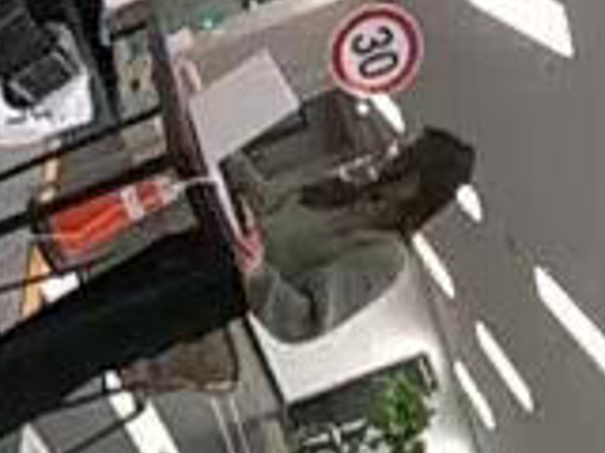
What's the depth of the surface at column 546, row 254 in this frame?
543.5 cm.

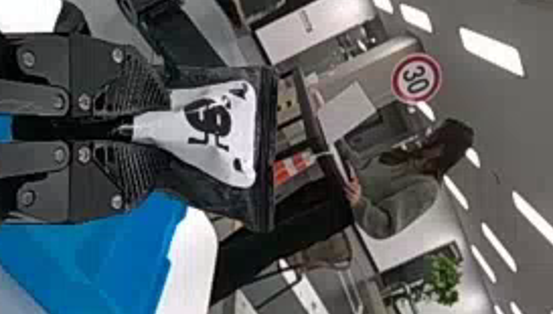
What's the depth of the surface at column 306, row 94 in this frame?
226.2 cm.

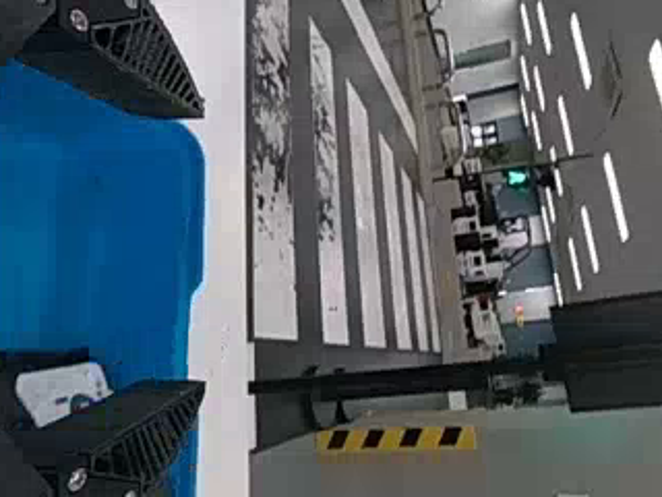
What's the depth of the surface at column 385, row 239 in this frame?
428.0 cm.

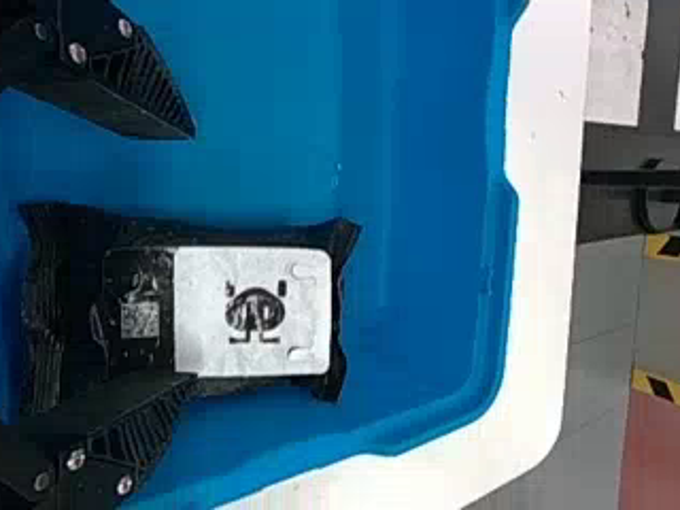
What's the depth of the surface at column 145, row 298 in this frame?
17.3 cm.

